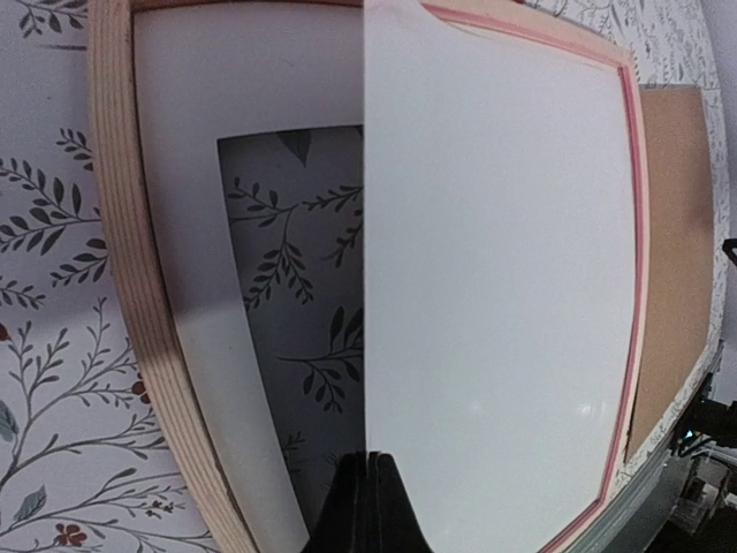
What's the as-the-crow-flies distance from the spot at x=470, y=38 to the spot at x=560, y=438?
[A] 39.3 cm [B] 17.9 cm [C] 26.5 cm

[C] 26.5 cm

What's the range from the camera to the spot at x=471, y=419?
[A] 12.3 cm [B] 19.3 cm [C] 7.9 cm

[B] 19.3 cm

How far is the spot at x=416, y=449 away from the spot at x=130, y=39?
[A] 10.6 cm [B] 20.7 cm

[B] 20.7 cm

From the camera, how far is the spot at x=470, y=38?
[A] 16.2 cm [B] 30.6 cm [C] 57.9 cm [D] 8.6 cm

[A] 16.2 cm

Based on this photo, what's the distance between the spot at x=471, y=419 and the spot at x=580, y=159?
[A] 32.8 cm [B] 63.9 cm [C] 16.8 cm

[C] 16.8 cm

From where this photo was taken, how far away is the spot at x=416, y=449?
[A] 17.7 cm [B] 34.8 cm [C] 9.1 cm [D] 4.6 cm

[A] 17.7 cm

If you measured from the camera, would the spot at x=130, y=39 or the spot at x=232, y=536 be closer?
[A] the spot at x=232, y=536 [B] the spot at x=130, y=39

[B] the spot at x=130, y=39

Distance of the spot at x=560, y=438 from the lens?
[A] 12.5 cm [B] 24.6 cm

[B] 24.6 cm

